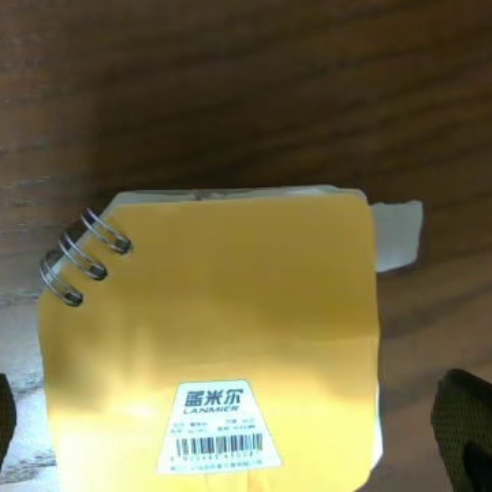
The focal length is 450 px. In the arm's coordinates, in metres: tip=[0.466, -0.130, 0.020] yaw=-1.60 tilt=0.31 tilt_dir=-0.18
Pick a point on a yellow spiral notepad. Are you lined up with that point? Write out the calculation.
Yellow spiral notepad: pixel (211, 321)
Spot straight below the gripper: (218, 397)
Error right in the image ≈ -0.002 m
Error up in the image ≈ 0.018 m
Image right, in the arm's axes = (cos(yaw), sin(yaw)) = (cos(-1.60), sin(-1.60)) = (-0.029, -1.000)
Image up, in the arm's axes = (-sin(yaw), cos(yaw)) = (1.000, -0.029)
Move = error right × image right + error up × image up = -0.002 × (-0.029, -1.000) + 0.018 × (1.000, -0.029) = (0.018, 0.001) m
Goal = tip + move = (0.466, -0.130) + (0.018, 0.001) = (0.484, -0.129) m
Length of the move = √(0.018² + 0.001²) = 0.018 m
Lined up (within 0.02 m)? 0.018 < 0.02, so yes
